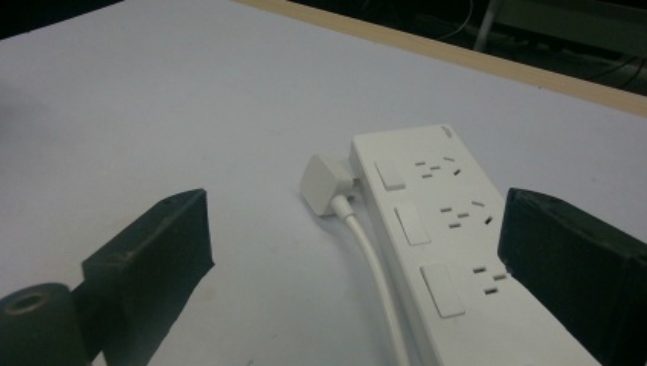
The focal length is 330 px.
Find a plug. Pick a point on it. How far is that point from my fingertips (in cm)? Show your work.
Where the fingertips would meet: at (348, 208), depth ≈ 11.2 cm
Plug: at (327, 179), depth ≈ 22.6 cm
Forward = object depth - fingertip depth = 22.6 - 11.2 = 11.4 cm
Right of the fingertips ≈ -0.5 cm
Down from the fingertips ≈ -1.1 cm
Distance = √(forward² + right² + down²) = √(11.4² + (-0.5)² + (-1.1)²) = 11.5 cm
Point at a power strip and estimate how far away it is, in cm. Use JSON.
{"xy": [481, 324], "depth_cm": 16.8}
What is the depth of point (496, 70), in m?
0.432
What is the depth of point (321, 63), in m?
0.399
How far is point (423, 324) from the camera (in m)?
0.170
